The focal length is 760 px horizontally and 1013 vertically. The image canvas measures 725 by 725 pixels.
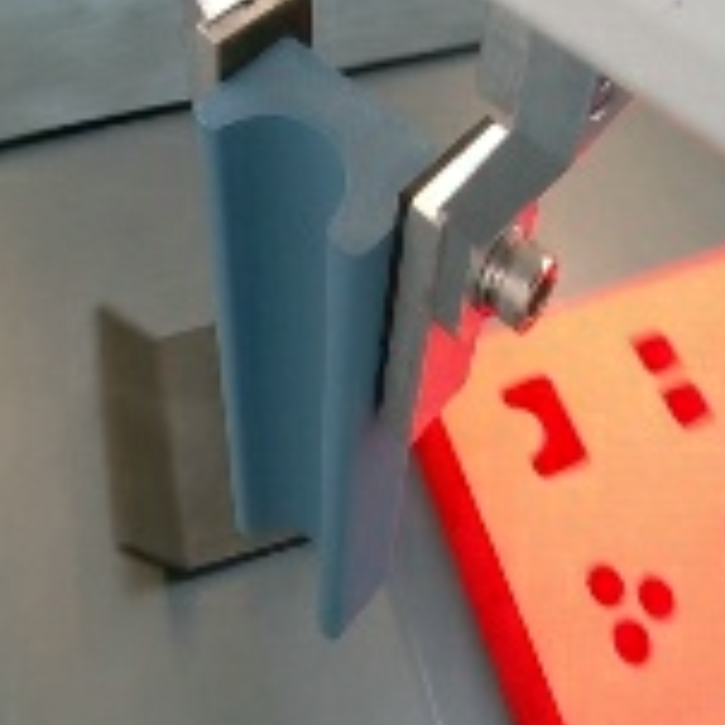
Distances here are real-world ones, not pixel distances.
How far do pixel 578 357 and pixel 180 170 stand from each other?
0.936 feet

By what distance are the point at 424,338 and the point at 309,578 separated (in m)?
0.26

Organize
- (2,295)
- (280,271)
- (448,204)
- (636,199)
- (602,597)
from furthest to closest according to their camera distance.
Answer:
(636,199), (2,295), (602,597), (280,271), (448,204)

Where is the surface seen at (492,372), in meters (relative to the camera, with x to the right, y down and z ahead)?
(0.062, 0.004, 0.372)

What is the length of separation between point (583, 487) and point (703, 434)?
63 millimetres

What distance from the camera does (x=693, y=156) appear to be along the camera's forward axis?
54.0cm

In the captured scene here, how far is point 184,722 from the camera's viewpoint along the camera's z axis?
0.33 metres

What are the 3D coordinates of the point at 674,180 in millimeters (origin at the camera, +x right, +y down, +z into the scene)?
(204, -89, 527)

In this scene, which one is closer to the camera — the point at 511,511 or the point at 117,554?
the point at 511,511

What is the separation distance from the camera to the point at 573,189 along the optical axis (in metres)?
0.52

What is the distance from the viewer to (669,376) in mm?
376

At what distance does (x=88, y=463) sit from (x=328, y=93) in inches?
12.08

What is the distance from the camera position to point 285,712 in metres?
0.33

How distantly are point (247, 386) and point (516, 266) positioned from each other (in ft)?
0.24

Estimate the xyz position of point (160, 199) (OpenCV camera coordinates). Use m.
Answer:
(-0.136, -0.082, 0.503)

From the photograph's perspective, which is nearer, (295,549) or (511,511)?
(511,511)

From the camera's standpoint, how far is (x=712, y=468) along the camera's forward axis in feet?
1.15

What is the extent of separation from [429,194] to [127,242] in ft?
1.32

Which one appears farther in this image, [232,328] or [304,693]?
[304,693]

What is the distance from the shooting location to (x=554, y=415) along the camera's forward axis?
36.4 centimetres

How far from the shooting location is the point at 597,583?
1.044ft

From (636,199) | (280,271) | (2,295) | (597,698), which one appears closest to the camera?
(280,271)

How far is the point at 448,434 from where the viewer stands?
13.89 inches
